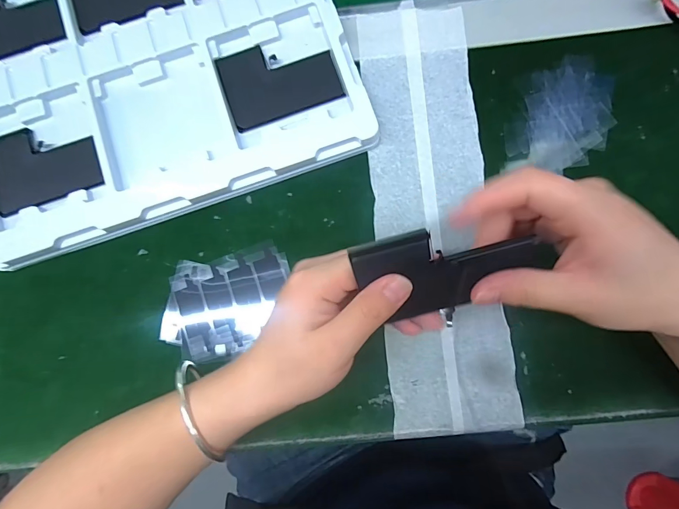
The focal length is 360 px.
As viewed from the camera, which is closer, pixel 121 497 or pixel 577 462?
pixel 121 497

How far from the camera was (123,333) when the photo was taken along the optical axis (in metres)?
0.287

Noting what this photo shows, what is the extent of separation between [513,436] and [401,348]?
30.3 centimetres

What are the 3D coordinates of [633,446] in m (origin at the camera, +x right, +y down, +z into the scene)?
(0.733, 0.477, 0.907)

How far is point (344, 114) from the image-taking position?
284 mm

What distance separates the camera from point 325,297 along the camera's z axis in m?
0.187

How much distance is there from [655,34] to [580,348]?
25.6 cm

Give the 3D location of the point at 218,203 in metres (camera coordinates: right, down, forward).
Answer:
(-0.095, -0.040, 0.286)

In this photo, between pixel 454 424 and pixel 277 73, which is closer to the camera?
pixel 454 424

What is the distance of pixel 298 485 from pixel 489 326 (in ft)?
1.113

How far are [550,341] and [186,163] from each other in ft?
1.015

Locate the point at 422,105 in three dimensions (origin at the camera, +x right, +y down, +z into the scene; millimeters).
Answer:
(68, -122, 297)

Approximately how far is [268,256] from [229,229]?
1.52 inches

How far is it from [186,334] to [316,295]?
148mm

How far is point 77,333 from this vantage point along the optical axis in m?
0.288

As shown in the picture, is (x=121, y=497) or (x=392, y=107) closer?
(x=121, y=497)

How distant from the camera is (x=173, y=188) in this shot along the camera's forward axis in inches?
11.09

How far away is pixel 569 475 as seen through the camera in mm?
990

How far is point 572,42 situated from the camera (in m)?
0.294

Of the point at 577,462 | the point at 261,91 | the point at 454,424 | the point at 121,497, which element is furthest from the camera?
the point at 577,462

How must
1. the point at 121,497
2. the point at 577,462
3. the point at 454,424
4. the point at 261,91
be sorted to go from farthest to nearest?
the point at 577,462, the point at 261,91, the point at 454,424, the point at 121,497

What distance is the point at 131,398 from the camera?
0.907 ft

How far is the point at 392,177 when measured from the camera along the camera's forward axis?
292 mm
